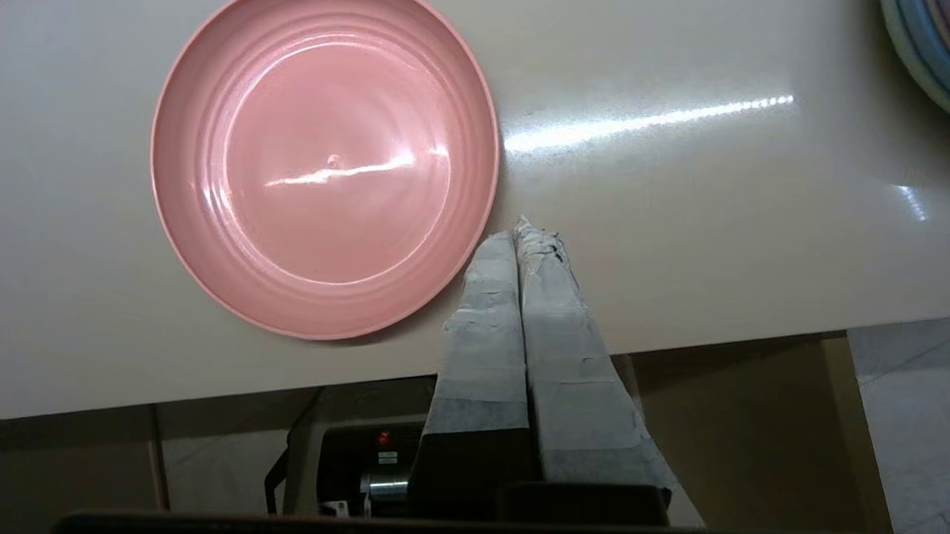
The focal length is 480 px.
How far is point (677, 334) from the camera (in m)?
0.261
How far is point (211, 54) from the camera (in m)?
0.262
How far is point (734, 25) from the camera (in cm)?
25.0
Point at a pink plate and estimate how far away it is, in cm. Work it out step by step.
Position in the image: (324, 134)
Edges: (152, 169), (497, 169)
Size in pixels = 497 - 152 = 345 px
Real size: about 19.3 cm
Distance from the camera = focal length * real size / size in pixels = 480 * 19.3 / 345 = 26.9 cm
